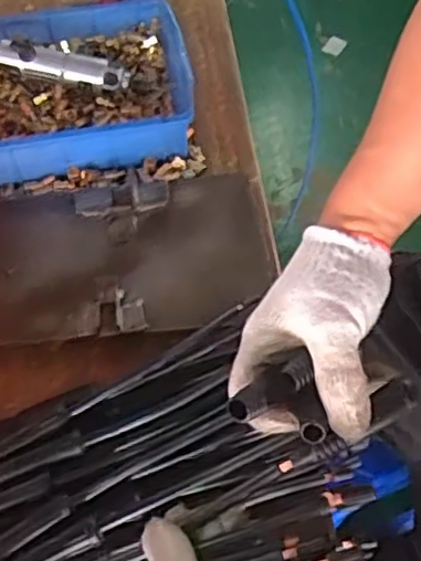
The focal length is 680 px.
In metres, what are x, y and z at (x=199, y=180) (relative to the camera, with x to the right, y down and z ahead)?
(-0.013, -0.112, 0.745)

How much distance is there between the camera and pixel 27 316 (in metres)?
0.674

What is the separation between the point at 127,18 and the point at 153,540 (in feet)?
1.958

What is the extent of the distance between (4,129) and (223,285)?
325 mm

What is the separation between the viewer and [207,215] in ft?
2.382

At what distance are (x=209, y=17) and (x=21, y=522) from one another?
0.663m

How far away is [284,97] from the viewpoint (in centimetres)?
185.2

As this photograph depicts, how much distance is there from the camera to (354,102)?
1.809 metres

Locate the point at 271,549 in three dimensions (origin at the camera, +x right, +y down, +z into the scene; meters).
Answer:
(0.035, 0.160, 0.436)

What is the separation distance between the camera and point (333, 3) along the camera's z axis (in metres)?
1.976

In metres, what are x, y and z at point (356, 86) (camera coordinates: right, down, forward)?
(0.390, -0.527, 1.832)

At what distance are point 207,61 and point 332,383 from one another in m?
0.558

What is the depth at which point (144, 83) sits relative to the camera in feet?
2.524

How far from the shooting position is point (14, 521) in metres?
0.548

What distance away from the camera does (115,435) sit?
0.567m

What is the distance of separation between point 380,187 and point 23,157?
40.2 cm

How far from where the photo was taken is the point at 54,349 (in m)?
0.654

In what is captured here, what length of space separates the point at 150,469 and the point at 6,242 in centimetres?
29.1
